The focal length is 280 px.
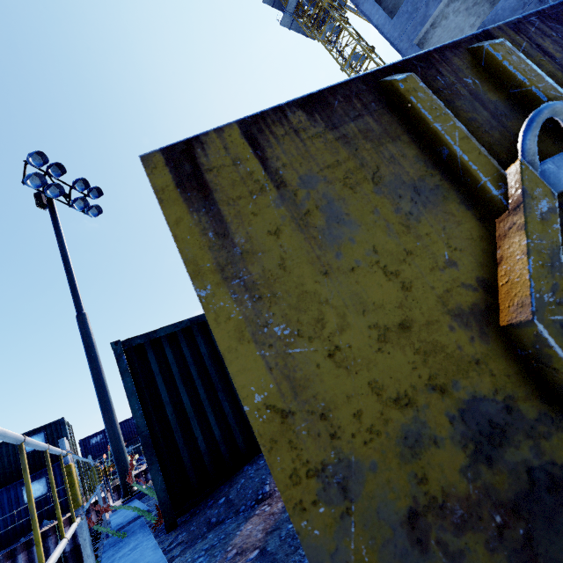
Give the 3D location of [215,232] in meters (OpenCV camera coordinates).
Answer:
(-0.16, -0.12, 0.69)

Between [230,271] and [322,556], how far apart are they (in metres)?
0.56

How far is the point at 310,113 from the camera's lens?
2.67 feet

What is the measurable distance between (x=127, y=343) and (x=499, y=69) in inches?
195

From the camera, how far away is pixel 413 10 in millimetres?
13141

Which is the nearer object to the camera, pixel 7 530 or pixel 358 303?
pixel 358 303

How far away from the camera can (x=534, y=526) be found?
50 centimetres

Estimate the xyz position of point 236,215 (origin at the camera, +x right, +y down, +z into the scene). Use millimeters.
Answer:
(-113, -166, 703)

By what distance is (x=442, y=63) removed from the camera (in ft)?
2.89

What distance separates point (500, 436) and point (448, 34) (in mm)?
20923

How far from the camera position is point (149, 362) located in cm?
439

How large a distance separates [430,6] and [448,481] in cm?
1864

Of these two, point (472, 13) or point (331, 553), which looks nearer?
point (331, 553)

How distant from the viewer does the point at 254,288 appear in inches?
25.2

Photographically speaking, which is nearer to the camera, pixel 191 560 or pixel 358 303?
pixel 358 303

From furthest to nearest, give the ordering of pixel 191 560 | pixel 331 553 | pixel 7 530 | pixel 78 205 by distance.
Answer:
1. pixel 7 530
2. pixel 78 205
3. pixel 191 560
4. pixel 331 553

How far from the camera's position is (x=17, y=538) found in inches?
534

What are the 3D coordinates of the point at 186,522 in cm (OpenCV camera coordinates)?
(-119, 300, 352)

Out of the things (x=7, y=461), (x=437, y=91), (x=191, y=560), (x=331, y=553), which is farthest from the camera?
(x=7, y=461)

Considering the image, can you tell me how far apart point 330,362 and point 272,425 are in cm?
17

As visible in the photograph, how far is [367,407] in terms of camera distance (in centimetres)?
56

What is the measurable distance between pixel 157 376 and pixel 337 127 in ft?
14.8

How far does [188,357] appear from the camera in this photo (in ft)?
15.1
